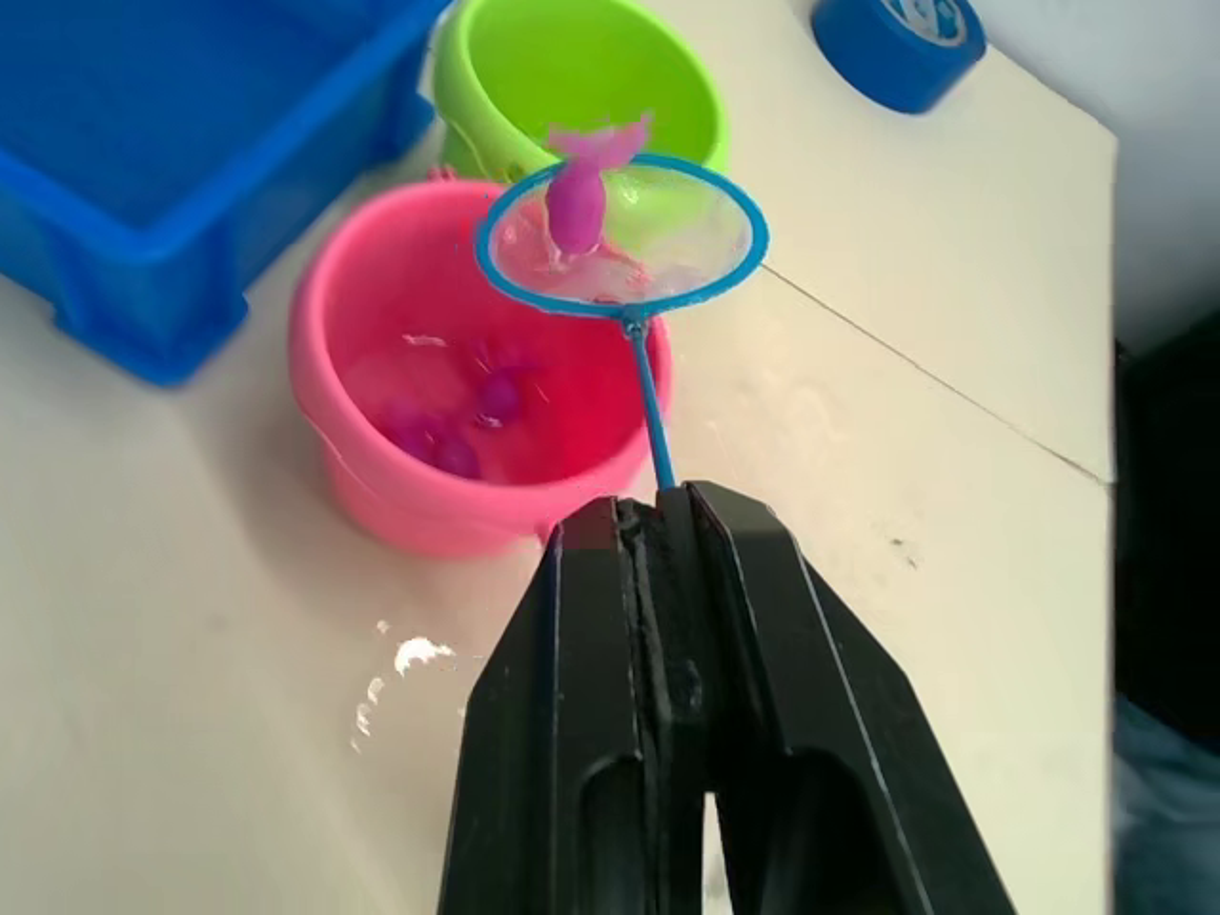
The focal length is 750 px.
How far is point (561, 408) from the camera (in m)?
0.292
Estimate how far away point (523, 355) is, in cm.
28.9
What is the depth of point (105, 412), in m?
0.257
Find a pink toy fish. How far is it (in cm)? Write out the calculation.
Position in the image: (578, 191)
Opposite edges: (595, 247), (599, 129)
Size in pixels = √((599 - 595)² + (247 - 129)²) = 118 px
Actual size ≈ 3.4 cm
Distance = focal length × actual size / size in pixels = 750 × 3.4 / 118 = 21.6 cm
